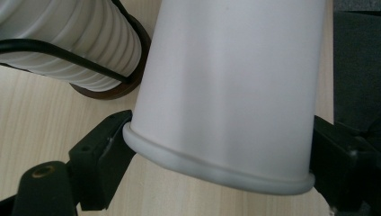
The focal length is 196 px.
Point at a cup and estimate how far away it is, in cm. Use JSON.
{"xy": [229, 90], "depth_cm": 5.7}
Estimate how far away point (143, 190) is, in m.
0.209
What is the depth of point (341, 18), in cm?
28.6
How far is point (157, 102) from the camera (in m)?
0.065
